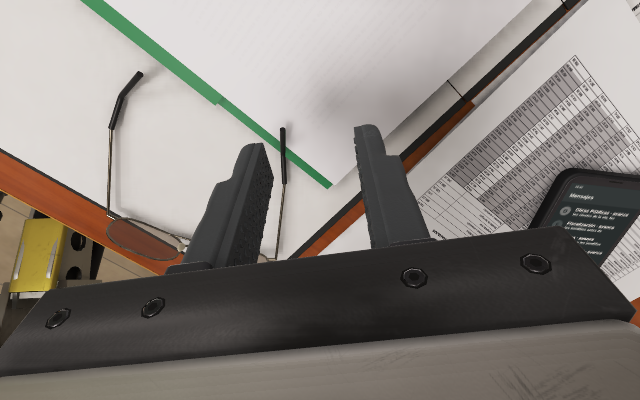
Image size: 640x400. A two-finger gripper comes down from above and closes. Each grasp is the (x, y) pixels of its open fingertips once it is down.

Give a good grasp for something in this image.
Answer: [[94, 162], [134, 163]]

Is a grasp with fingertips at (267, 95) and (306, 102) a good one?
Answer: No

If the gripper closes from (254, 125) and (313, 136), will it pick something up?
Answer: Yes

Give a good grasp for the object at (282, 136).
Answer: [[265, 134], [301, 139]]

